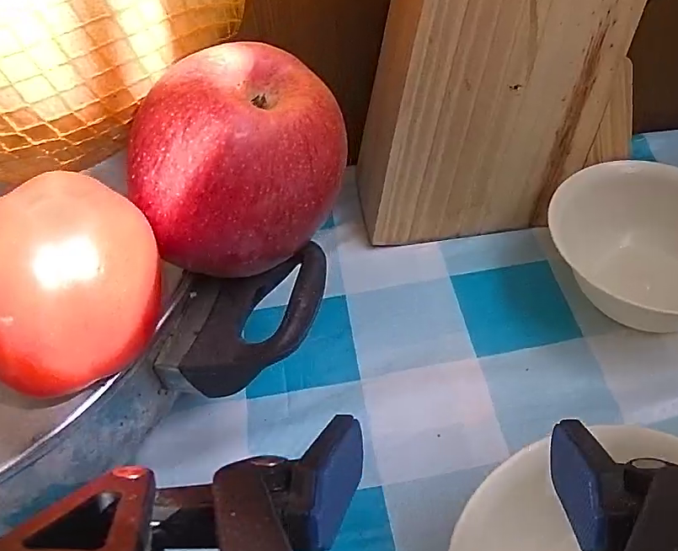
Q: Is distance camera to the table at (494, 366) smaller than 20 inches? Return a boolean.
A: true
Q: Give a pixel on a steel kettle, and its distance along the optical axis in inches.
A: I don't see the steel kettle anywhere in the frame.
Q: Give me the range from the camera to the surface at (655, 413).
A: From where the picture was taken, the surface at (655, 413) is about 9.9 inches away.
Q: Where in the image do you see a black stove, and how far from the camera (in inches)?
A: I can't answer that: there isn't a black stove in the photo.
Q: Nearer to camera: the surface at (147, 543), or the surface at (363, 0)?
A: Weighing the surface at (147, 543) against the surface at (363, 0) for camera distance, the nearer is the surface at (147, 543).
